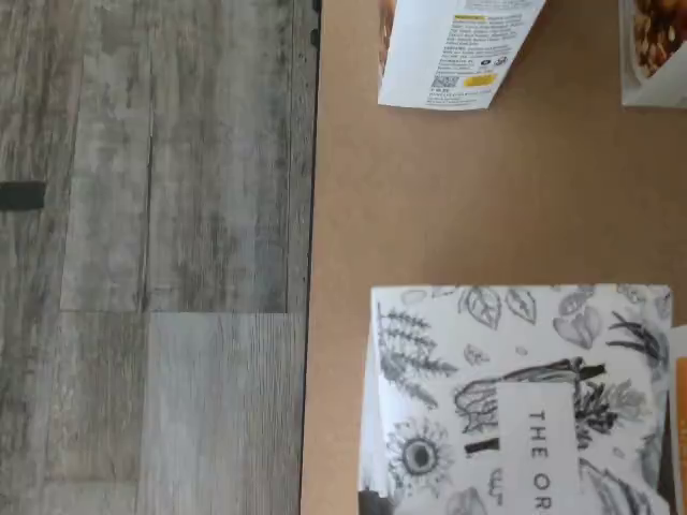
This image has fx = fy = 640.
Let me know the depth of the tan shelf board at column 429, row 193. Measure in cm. 33.1 cm
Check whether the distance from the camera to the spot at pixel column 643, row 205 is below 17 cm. nope
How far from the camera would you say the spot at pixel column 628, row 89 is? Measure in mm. 335 mm
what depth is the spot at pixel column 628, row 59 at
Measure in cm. 33.4 cm
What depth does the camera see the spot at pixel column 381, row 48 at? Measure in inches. 12.0 in
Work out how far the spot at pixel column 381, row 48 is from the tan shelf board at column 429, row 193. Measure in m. 0.074 m
